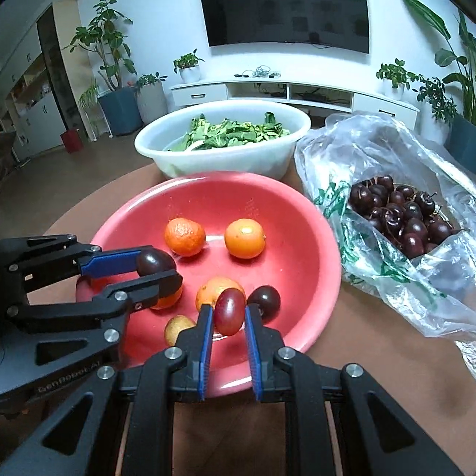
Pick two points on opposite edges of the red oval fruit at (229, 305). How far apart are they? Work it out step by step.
Actual size ≈ 2.8 cm
Endpoints: (226, 336), (231, 288)
Size in the image = √((231 − 226)² + (336 − 288)²) = 48 px
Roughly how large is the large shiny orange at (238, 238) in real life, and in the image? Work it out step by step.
Actual size ≈ 3.6 cm
Endpoints: (224, 238), (265, 238)
Size in the image = 265 − 224 = 41 px
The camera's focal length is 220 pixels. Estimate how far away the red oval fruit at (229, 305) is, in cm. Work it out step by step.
Depth = focal length × actual size / size in the image = 220 × 2.8 / 48 = 12.8 cm
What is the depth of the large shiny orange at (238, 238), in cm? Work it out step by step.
Depth = focal length × actual size / size in the image = 220 × 3.6 / 41 = 19.3 cm
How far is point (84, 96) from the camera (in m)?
1.717
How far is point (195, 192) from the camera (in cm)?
21.7
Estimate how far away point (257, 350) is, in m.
0.081
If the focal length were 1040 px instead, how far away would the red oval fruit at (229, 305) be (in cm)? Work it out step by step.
Depth = focal length × actual size / size in the image = 1040 × 2.8 / 48 = 60.7 cm
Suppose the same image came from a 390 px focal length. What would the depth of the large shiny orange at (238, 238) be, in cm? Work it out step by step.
Depth = focal length × actual size / size in the image = 390 × 3.6 / 41 = 34.2 cm
